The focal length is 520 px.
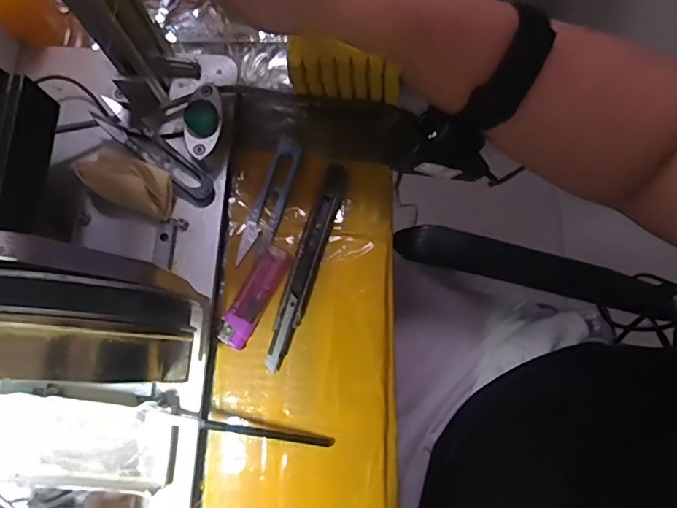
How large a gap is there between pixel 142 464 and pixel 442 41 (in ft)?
1.061

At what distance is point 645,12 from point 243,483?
1.801 meters

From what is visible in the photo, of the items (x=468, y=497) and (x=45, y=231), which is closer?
(x=45, y=231)

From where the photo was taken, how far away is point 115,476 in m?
0.344

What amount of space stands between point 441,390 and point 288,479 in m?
0.199

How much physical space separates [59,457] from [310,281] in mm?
206

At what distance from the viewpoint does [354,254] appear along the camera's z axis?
15.42 inches

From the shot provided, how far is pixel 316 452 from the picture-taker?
36.4cm

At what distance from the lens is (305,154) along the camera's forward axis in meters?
0.407

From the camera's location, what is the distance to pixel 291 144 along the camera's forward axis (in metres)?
0.406

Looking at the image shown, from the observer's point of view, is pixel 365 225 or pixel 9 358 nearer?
pixel 9 358

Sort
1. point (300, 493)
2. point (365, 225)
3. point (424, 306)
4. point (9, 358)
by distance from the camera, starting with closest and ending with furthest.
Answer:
point (9, 358) → point (300, 493) → point (365, 225) → point (424, 306)

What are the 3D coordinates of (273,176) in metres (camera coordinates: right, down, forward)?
(-0.050, -0.060, 0.404)

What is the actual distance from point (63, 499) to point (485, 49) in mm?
348

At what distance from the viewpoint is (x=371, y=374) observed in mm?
377

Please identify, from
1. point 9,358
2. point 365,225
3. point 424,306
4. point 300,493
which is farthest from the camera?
point 424,306

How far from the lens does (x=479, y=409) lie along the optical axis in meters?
0.434

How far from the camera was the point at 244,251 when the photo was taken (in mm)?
392

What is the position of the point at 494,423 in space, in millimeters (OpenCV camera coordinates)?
(124, 135, 415)

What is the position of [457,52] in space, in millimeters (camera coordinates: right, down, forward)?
(66, -112, 290)

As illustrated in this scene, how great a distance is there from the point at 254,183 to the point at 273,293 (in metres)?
0.088

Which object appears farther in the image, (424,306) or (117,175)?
(424,306)

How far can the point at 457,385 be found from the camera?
1.657 ft
